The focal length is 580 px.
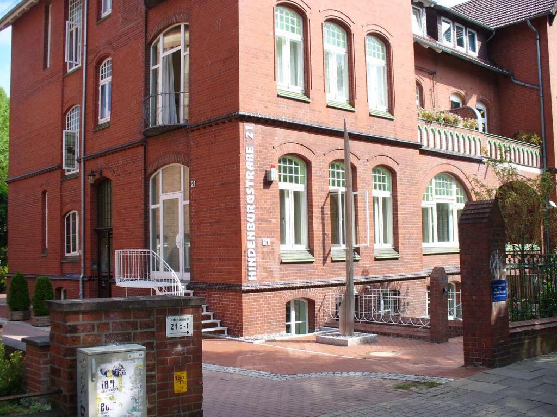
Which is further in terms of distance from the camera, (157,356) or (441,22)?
(441,22)

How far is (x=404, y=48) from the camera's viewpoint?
732 inches

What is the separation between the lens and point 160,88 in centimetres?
1680

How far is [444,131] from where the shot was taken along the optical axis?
20141mm

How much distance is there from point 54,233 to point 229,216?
35.0 ft

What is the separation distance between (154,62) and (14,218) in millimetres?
11530

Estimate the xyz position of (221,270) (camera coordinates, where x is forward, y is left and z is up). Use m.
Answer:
(13.94, 1.36, -1.48)

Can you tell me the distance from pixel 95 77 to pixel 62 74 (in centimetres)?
272

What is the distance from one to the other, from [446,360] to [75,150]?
15529 millimetres

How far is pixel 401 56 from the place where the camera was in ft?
60.4

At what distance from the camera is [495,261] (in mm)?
8984

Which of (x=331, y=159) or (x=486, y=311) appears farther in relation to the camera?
(x=331, y=159)

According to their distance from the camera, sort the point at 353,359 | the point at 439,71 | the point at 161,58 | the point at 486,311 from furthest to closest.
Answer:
1. the point at 439,71
2. the point at 161,58
3. the point at 353,359
4. the point at 486,311

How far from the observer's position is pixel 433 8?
2448 centimetres

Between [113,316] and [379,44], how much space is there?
14907mm

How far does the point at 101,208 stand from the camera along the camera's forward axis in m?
19.7

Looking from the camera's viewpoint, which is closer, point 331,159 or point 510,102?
point 331,159

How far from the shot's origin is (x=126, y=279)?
54.3 ft

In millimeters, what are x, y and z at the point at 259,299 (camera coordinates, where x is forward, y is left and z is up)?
(13617, 440, -2137)

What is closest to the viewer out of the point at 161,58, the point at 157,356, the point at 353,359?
the point at 157,356

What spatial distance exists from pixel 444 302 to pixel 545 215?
7.37 m

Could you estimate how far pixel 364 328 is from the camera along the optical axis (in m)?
13.8

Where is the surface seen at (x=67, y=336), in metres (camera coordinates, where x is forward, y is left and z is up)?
(5.07, 1.85, -1.12)
